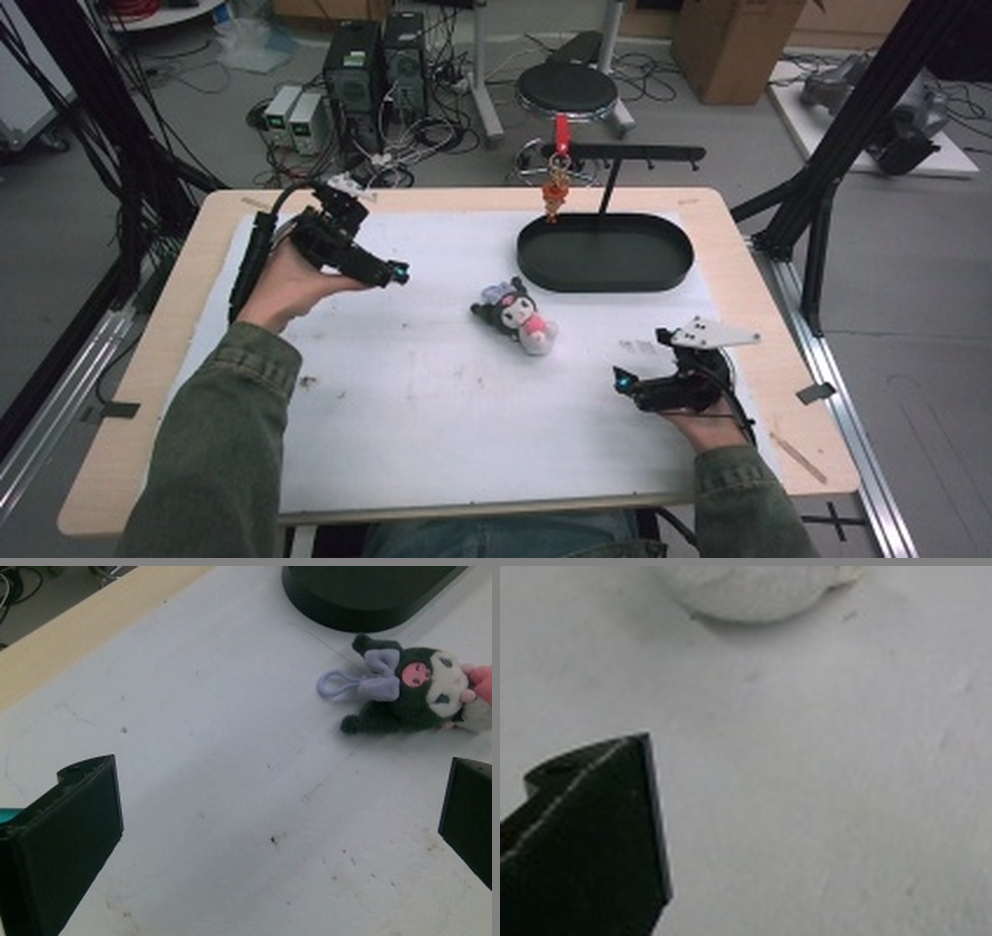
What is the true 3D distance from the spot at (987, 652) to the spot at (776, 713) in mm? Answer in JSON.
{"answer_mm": 58}
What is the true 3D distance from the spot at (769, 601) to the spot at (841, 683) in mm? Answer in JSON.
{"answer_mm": 28}
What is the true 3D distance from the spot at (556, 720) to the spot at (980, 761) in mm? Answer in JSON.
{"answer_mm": 107}
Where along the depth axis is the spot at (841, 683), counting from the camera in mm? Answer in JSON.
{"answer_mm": 191}
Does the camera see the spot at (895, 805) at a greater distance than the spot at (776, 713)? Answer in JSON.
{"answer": false}
